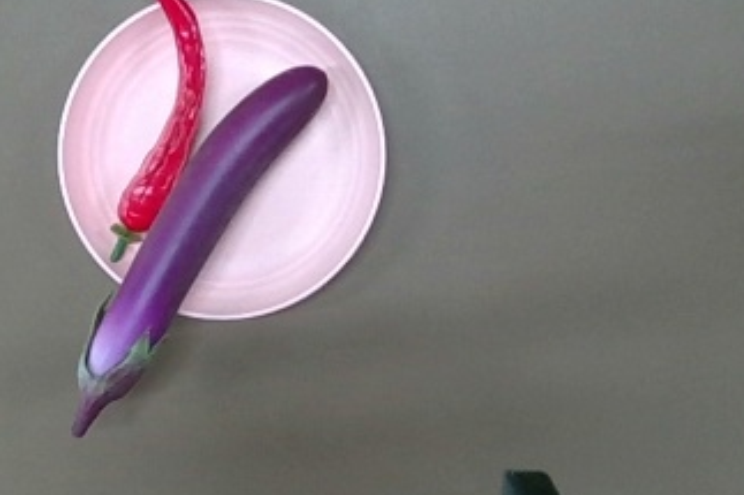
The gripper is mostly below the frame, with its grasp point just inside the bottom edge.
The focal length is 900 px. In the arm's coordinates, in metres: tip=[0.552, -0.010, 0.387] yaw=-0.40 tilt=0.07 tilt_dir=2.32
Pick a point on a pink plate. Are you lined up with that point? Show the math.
Pink plate: pixel (302, 222)
Where the gripper would land: (320, 217)
Error right in the picture ~ -0.011 m
Error up in the picture ~ -0.002 m
Picture right, in the arm's axes = (cos(yaw), sin(yaw)) = (cos(-0.40), sin(-0.40)) = (0.921, -0.389)
Picture up, in the arm's axes = (-sin(yaw), cos(yaw)) = (0.389, 0.921)
Move = error right * picture right + error up * picture up = -0.011 * (0.921, -0.389) + (-0.002) * (0.389, 0.921) = (-0.011, 0.002) m
New position = tip + move = (0.552, -0.010) + (-0.011, 0.002) = (0.541, -0.008) m
Length of the move = sqrt((-0.011)**2 + 0.002**2) = 0.011 m
Lined up (within 0.02 m)? 0.011 < 0.02, so yes
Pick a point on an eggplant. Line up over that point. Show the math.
Eggplant: pixel (261, 125)
Where the gripper would land: (320, 217)
Error right in the picture ~ -0.033 m
Error up in the picture ~ 0.057 m
Picture right, in the arm's axes = (cos(yaw), sin(yaw)) = (cos(-0.40), sin(-0.40)) = (0.921, -0.389)
Picture up, in the arm's axes = (-sin(yaw), cos(yaw)) = (0.389, 0.921)
Move = error right * picture right + error up * picture up = -0.033 * (0.921, -0.389) + 0.057 * (0.389, 0.921) = (-0.008, 0.065) m
New position = tip + move = (0.552, -0.010) + (-0.008, 0.065) = (0.544, 0.055) m
Length of the move = sqrt((-0.008)**2 + 0.065**2) = 0.065 m
Lined up before moving (within 0.02 m)? 0.065 >= 0.02, so no
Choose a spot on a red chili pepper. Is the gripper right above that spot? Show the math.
Red chili pepper: pixel (139, 206)
Where the gripper would land: (320, 217)
Error right in the picture ~ -0.108 m
Error up in the picture ~ 0.010 m
Picture right, in the arm's axes = (cos(yaw), sin(yaw)) = (cos(-0.40), sin(-0.40)) = (0.921, -0.389)
Picture up, in the arm's axes = (-sin(yaw), cos(yaw)) = (0.389, 0.921)
Move = error right * picture right + error up * picture up = -0.108 * (0.921, -0.389) + 0.010 * (0.389, 0.921) = (-0.096, 0.051) m
New position = tip + move = (0.552, -0.010) + (-0.096, 0.051) = (0.456, 0.041) m
Length of the move = sqrt((-0.096)**2 + 0.051**2) = 0.109 m
Lined up (within 0.02 m)? 0.109 >= 0.02, so no
